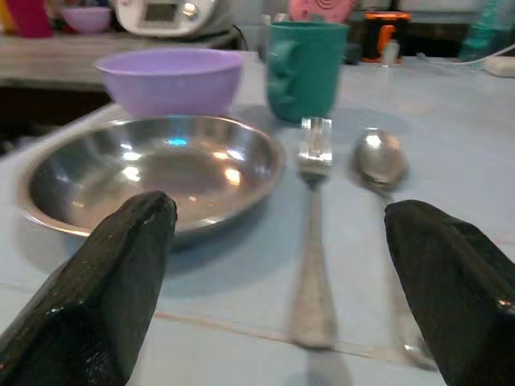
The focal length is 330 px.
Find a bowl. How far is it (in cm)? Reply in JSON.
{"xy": [169, 80], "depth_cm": 25.9}
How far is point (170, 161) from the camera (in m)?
0.254
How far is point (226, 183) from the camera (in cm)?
22.7
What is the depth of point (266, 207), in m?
0.208
